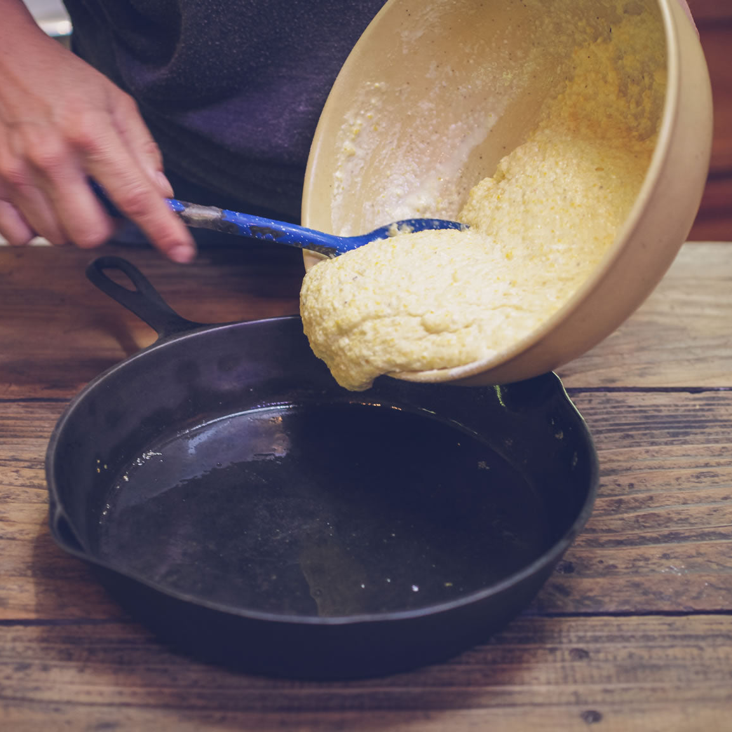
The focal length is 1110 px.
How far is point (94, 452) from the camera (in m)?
0.545
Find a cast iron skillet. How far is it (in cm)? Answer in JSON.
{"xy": [309, 498], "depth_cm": 53.8}
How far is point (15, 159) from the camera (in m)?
0.540
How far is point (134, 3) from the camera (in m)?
0.629
